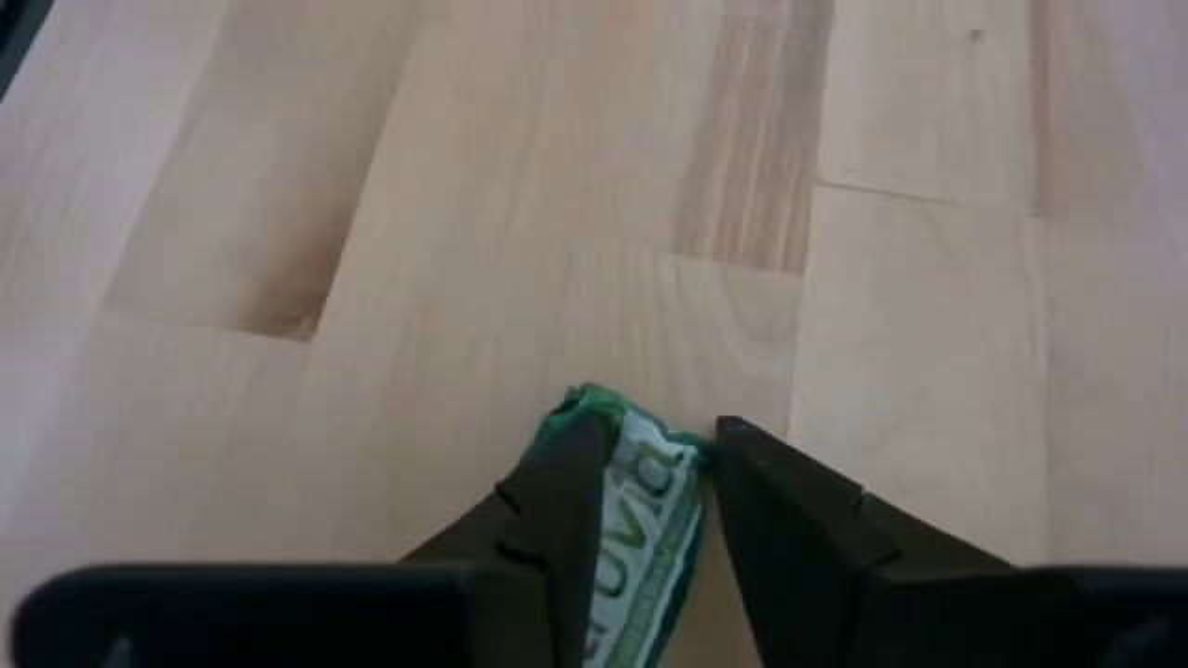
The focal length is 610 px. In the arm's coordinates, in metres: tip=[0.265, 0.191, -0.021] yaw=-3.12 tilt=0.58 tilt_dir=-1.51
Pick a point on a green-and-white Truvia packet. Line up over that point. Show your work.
Green-and-white Truvia packet: at (633, 511)
Where the gripper would land: (655, 441)
Error right in the picture ~ -0.004 m
Error up in the picture ~ -0.012 m
Picture right, in the arm's axes = (cos(yaw), sin(yaw)) = (cos(-3.12), sin(-3.12)) = (-1.000, -0.022)
Picture up, in the arm's axes = (-sin(yaw), cos(yaw)) = (0.022, -1.000)
Move = error right * picture right + error up * picture up = -0.004 * (-1.000, -0.022) + (-0.012) * (0.022, -1.000) = (0.004, 0.012) m
New position = tip + move = (0.265, 0.191) + (0.004, 0.012) = (0.269, 0.203) m
Length of the move = sqrt(0.004**2 + 0.012**2) = 0.013 m
Lined up before moving (within 0.02 m)? 0.013 < 0.02, so yes
